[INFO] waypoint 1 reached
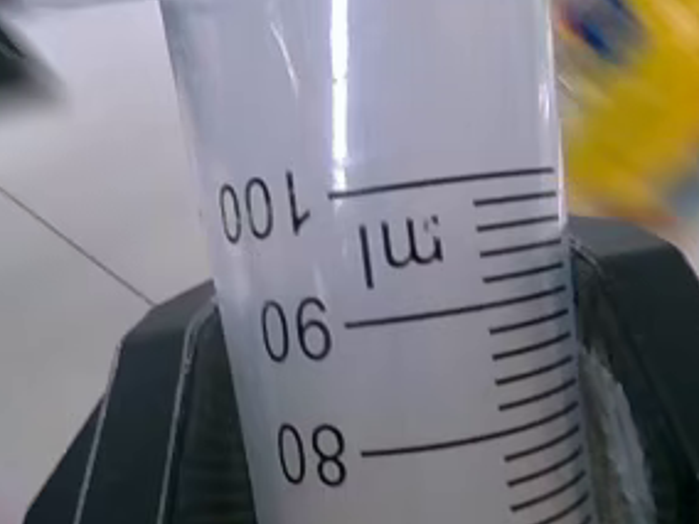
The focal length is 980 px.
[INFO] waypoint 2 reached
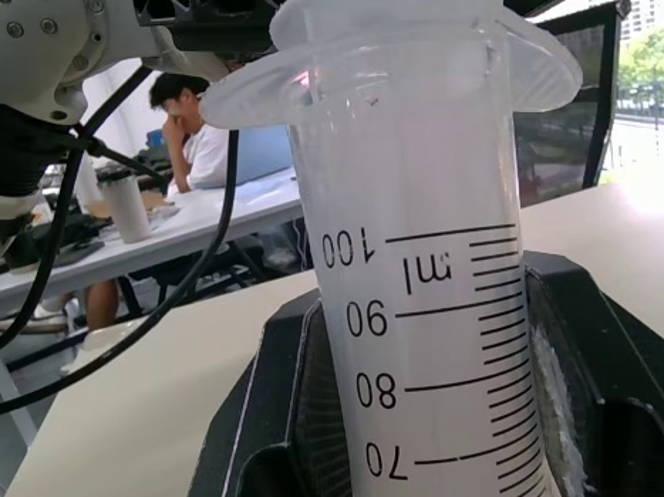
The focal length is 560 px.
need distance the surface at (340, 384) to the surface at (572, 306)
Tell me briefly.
Estimated: 3.4cm.

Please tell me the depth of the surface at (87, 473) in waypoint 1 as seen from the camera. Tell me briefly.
Approximately 6.9cm.

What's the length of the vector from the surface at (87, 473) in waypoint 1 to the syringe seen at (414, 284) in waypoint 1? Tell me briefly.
~2.8cm

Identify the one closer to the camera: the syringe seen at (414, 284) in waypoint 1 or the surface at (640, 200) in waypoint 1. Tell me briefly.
That's the syringe seen at (414, 284) in waypoint 1.

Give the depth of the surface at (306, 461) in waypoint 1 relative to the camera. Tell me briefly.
7.9cm or so.

